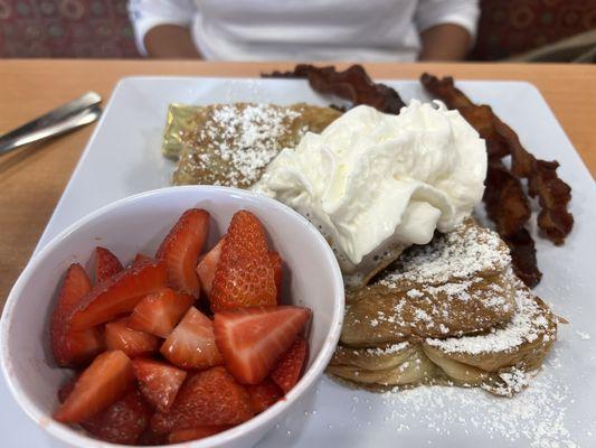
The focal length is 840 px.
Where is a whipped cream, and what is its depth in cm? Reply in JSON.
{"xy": [381, 177], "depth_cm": 37.4}
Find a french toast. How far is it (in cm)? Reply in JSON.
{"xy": [446, 320], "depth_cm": 36.0}
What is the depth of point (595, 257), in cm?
40.2
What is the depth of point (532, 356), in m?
0.359
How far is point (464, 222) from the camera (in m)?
0.397
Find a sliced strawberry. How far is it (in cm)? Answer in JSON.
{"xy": [206, 403], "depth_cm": 29.9}
